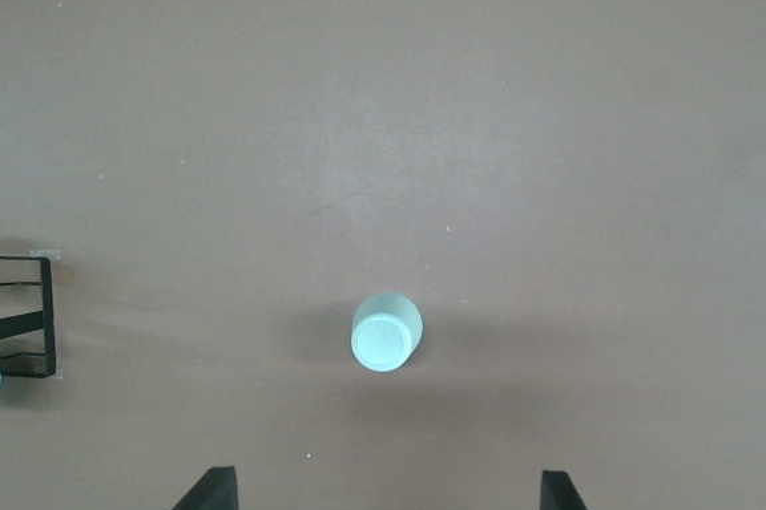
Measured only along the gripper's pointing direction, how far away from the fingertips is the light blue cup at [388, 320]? 31.2 cm
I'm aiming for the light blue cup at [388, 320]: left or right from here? left
